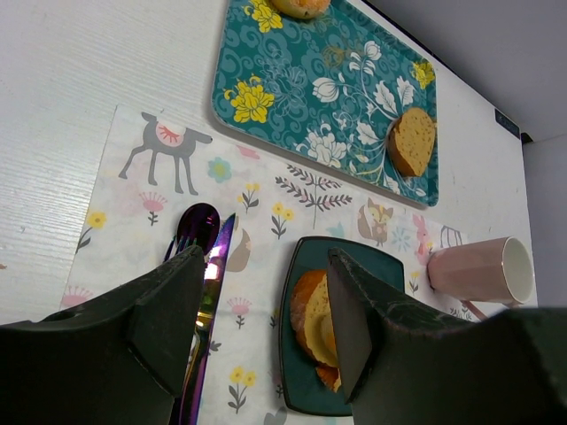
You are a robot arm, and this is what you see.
### lateral delta fingertips to the dark teal square plate seen at (x=306, y=394)
Use centimetres. A rough figure will do. Spell it out.
Right by three centimetres.

### Left or right: which way must the jaws travel to line up with the tray seen at (x=317, y=88)?
Right.

### How far in front of the tool tip does the tray seen at (x=317, y=88) sit along the approach axis, ignoring sideways offset, in centimetres? A rough figure will do. Spell it out.
Thirty-three centimetres.

